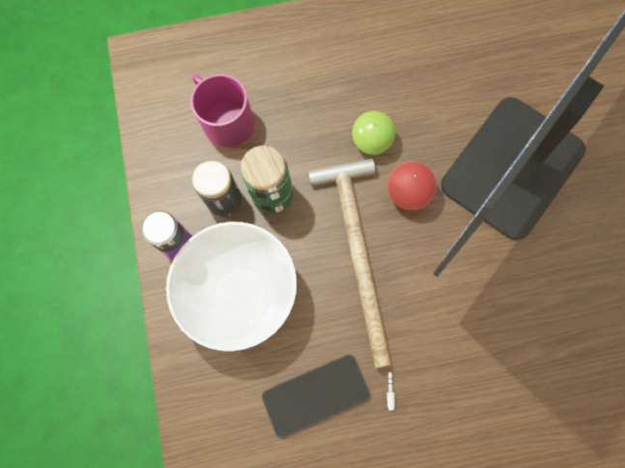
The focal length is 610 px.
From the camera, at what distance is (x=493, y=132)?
1.045 meters

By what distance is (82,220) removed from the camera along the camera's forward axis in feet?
6.143

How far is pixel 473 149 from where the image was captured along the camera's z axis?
3.409 ft

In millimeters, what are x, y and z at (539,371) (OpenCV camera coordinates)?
(357, 217, 951)

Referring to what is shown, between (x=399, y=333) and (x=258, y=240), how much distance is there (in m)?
0.273

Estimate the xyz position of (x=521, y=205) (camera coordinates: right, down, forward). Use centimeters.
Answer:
(34.9, -4.8, 101.0)

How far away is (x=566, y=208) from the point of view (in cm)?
101.5

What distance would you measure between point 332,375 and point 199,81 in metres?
0.528

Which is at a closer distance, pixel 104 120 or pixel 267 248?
pixel 267 248

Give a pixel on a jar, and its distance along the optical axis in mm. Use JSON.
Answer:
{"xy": [217, 188], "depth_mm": 936}

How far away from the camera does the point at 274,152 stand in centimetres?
92.0

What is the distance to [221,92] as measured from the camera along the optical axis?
3.475 ft

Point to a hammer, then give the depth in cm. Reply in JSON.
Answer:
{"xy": [357, 248], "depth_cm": 98.9}

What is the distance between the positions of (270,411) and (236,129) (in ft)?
1.510

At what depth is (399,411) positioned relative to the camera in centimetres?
94.6

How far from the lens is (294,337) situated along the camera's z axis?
0.983m

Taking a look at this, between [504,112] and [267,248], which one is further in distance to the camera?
[504,112]

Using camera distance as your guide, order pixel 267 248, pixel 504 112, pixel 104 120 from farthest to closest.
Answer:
pixel 104 120
pixel 504 112
pixel 267 248

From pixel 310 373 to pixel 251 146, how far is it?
15.87 inches

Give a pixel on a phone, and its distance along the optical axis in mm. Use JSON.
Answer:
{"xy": [315, 396], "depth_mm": 950}
